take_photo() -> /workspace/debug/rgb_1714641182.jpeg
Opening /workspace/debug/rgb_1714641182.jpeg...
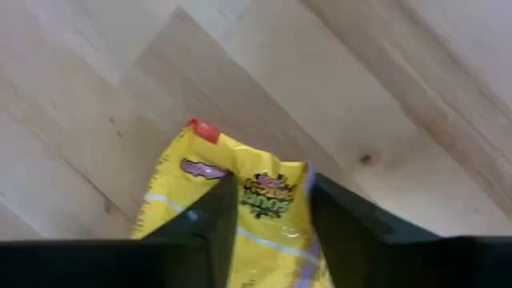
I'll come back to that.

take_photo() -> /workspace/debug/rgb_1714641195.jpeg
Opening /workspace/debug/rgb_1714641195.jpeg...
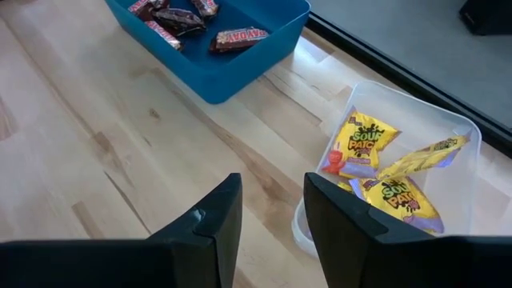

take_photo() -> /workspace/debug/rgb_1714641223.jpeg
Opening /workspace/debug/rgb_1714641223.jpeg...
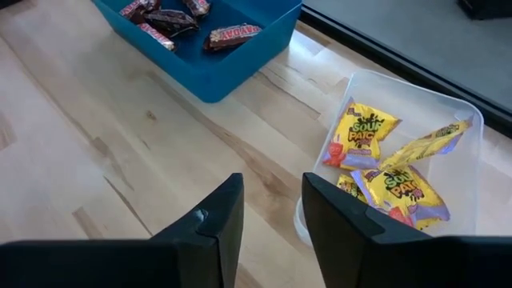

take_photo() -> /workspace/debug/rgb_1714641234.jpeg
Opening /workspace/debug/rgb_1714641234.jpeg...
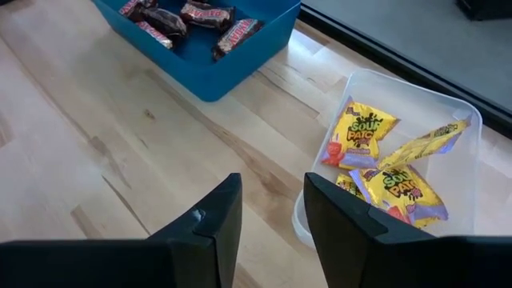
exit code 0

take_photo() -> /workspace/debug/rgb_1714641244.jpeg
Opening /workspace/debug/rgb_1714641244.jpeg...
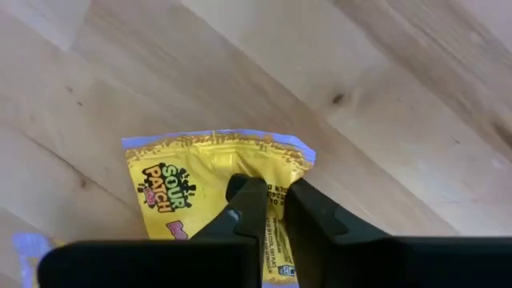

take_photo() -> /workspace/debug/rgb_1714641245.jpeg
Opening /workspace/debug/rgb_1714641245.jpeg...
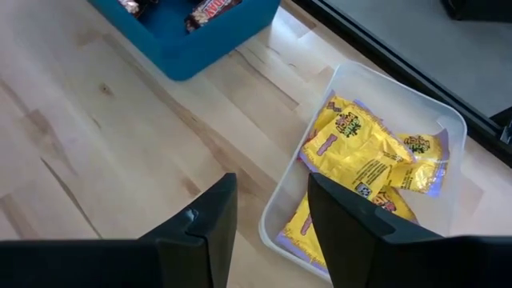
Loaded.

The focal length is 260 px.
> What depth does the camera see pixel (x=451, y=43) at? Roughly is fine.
1719 mm.
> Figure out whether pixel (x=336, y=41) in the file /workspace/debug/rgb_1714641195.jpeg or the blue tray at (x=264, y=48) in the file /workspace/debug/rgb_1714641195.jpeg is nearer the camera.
The blue tray at (x=264, y=48) in the file /workspace/debug/rgb_1714641195.jpeg is the nearer one.
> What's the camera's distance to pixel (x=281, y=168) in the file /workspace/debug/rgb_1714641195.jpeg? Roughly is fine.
Depth: 296 mm.
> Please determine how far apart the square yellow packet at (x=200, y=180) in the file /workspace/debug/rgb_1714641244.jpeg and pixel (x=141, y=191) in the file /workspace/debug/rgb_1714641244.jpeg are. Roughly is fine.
I get 28 mm.
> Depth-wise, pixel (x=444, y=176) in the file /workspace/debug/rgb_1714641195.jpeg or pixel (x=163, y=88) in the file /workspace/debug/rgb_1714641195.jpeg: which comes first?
Going with pixel (x=444, y=176) in the file /workspace/debug/rgb_1714641195.jpeg.
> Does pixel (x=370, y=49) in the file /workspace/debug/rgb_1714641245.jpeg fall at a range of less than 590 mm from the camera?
yes
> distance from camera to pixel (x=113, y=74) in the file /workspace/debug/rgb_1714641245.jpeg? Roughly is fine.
Roughly 286 mm from the viewpoint.
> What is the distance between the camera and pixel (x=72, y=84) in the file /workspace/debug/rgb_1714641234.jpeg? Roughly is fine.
348 mm from the camera.
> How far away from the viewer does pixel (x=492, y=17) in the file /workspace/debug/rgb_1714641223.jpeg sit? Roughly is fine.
Depth: 1772 mm.
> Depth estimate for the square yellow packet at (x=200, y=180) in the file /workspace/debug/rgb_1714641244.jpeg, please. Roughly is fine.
110 mm or so.
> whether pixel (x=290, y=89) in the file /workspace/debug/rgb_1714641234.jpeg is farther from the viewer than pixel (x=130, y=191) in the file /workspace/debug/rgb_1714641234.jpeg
yes
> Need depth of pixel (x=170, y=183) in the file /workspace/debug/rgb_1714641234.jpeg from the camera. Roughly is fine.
The depth is 279 mm.
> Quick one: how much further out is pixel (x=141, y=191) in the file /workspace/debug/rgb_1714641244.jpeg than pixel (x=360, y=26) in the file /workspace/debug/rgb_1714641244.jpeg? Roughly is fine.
24 mm behind.
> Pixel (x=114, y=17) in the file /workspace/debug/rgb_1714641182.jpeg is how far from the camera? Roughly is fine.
It's 100 mm away.
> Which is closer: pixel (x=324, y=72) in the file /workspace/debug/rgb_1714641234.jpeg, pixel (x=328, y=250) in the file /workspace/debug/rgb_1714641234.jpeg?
pixel (x=328, y=250) in the file /workspace/debug/rgb_1714641234.jpeg
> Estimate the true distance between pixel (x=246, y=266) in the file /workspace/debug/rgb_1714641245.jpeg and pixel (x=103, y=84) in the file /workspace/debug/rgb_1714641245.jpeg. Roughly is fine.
It's about 236 mm.
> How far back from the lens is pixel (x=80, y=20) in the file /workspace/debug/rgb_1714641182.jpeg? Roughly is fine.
Depth: 102 mm.
